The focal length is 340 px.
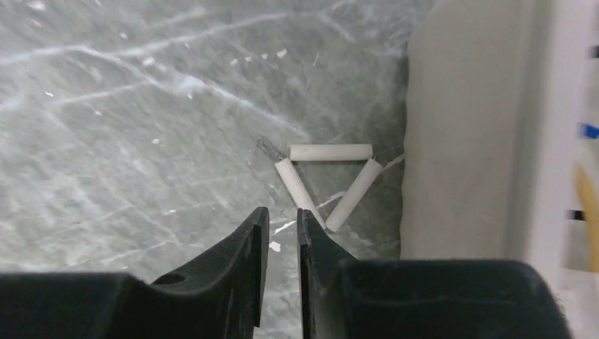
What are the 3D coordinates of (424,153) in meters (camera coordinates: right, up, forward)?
(0.069, 0.009, 0.189)

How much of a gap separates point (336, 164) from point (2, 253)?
8.86 inches

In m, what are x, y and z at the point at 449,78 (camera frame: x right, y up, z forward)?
(0.068, 0.041, 0.154)

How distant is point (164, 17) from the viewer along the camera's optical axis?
0.206 meters

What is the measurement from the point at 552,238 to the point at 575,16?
0.188ft

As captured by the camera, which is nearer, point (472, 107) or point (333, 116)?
point (472, 107)

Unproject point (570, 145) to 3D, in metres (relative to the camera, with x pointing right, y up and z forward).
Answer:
(0.071, 0.006, 0.089)

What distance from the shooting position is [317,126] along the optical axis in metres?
0.228

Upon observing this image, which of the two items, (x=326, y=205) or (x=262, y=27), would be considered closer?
(x=262, y=27)

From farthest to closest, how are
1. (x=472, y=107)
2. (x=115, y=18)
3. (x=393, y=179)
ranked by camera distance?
1. (x=393, y=179)
2. (x=115, y=18)
3. (x=472, y=107)

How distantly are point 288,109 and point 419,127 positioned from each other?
82mm

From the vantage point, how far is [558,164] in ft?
0.296

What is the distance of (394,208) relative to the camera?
243mm

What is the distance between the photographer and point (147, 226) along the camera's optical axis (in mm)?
224

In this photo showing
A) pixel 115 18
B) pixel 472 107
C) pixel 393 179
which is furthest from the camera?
pixel 393 179

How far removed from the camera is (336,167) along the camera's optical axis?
0.234 m

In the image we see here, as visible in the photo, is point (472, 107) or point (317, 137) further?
point (317, 137)

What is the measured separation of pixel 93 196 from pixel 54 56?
0.088 m

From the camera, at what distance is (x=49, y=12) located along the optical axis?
0.198m

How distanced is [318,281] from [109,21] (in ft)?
0.689

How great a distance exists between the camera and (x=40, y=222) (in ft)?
0.707

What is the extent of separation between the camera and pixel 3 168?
20.8cm

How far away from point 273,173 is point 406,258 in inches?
4.25
